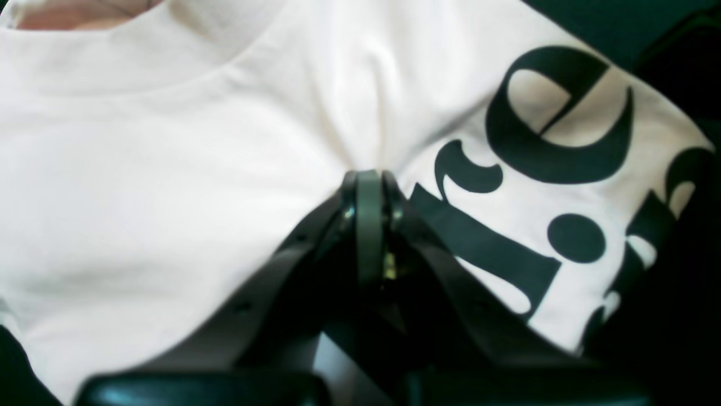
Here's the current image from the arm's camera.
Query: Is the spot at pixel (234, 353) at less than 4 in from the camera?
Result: yes
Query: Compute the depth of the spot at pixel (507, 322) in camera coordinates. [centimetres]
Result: Roughly 5.9 cm from the viewpoint.
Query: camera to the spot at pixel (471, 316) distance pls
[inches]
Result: About 2.4 in.
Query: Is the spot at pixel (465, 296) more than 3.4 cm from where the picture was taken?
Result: yes
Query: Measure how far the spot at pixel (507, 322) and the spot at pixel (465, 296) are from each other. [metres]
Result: 0.009 m or so.
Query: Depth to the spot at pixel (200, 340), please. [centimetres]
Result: Somewhere near 5.5 cm.
